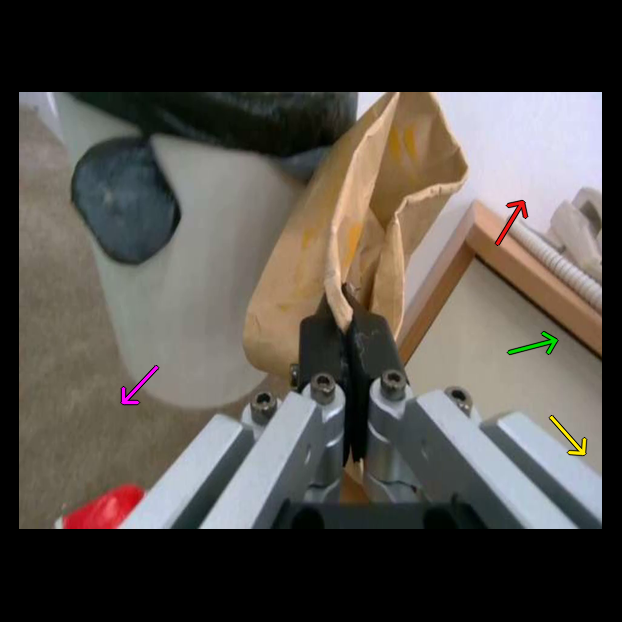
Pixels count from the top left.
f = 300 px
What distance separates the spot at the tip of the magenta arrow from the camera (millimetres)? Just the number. 495
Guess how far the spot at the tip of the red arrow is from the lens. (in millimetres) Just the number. 499
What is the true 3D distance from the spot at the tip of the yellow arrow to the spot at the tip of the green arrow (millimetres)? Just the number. 75
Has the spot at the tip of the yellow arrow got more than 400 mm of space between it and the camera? No
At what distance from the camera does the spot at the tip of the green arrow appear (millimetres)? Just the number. 224
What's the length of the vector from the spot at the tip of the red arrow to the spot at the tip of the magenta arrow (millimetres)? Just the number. 721
